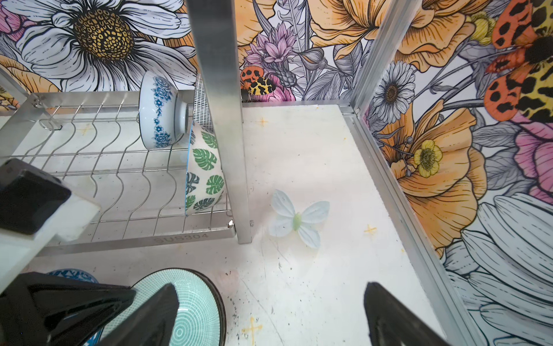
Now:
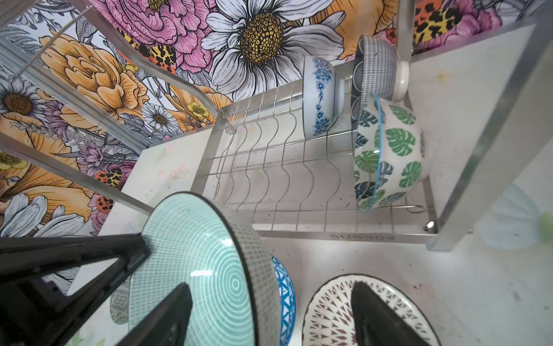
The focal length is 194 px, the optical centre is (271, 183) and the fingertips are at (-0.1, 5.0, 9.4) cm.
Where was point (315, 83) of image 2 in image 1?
[153, 99]
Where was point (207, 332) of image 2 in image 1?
out of view
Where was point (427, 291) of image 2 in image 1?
[234, 275]
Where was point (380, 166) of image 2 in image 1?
[188, 176]
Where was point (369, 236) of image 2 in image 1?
[188, 236]
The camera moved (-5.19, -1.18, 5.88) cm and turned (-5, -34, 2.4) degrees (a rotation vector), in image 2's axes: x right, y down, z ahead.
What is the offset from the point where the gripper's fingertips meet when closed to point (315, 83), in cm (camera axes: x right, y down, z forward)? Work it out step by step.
Match in image 1: (153, 99)
Lens distortion: small
Corrected for the turn = (153, 99) rotated by (5, 34, -2.4) degrees = (275, 95)
Shift in x = 275 − 315 = -40 px
Pixels from centre = 275 − 271 = 4 px
Depth = (focal length × move right − pixels from centre × move ahead) ÷ shift = (194 × (-5.19) − 4 × 5.88) ÷ (-40) = (-1006.86 − 23.52) ÷ (-40) = -1030.38 ÷ (-40) = 25.8 cm
Right of the camera ≈ 5.9 cm
Down from the camera ≈ -12.5 cm
Offset = (right, down, depth) − fingertips = (5.9, -12.5, 25.8) − (-0.1, 5.0, 9.4) = (6.0, -17.5, 16.4) cm
Between the fingers? no
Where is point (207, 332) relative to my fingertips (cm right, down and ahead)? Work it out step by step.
Match in image 1: out of view, so can't triangulate
Depth ≈ 13.0 cm
Right of the camera ≈ -4.3 cm
Down from the camera ≈ 9.4 cm
Offset = (right, down, depth) − fingertips = (-4.3, 9.4, 13.0) − (-0.1, 5.0, 9.4) = (-4.2, 4.4, 3.6) cm
Between the fingers? no
